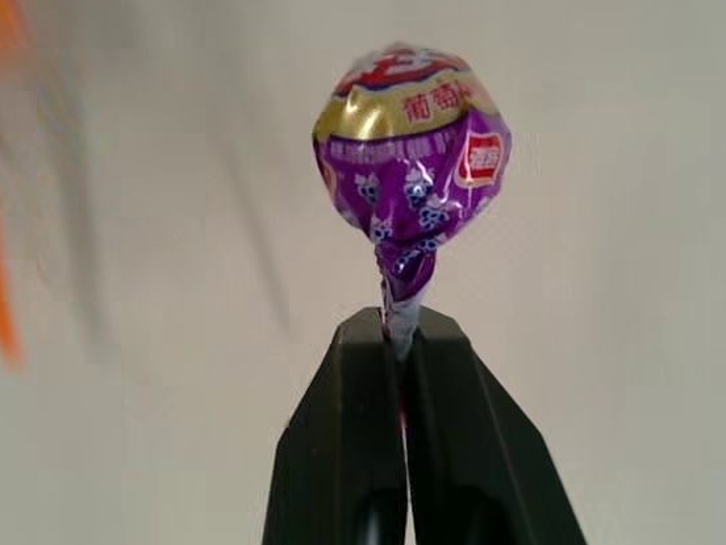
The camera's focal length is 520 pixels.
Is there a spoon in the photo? No, there is no spoon in the photo.
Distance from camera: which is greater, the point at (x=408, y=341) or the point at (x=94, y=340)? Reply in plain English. Of the point at (x=408, y=341) and the point at (x=94, y=340), the one with the larger depth is the point at (x=94, y=340).
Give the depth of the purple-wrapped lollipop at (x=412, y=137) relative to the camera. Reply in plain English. By my estimate, the purple-wrapped lollipop at (x=412, y=137) is 0.073 m from the camera.
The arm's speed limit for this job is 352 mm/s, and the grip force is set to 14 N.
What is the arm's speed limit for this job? The arm's speed limit for this job is 352 mm/s.
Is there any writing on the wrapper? Yes, there is writing on the wrapper.
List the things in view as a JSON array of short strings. ["wrapped lollipop", "black gripper jaws", "pale surface", "blurry orange shapes"]
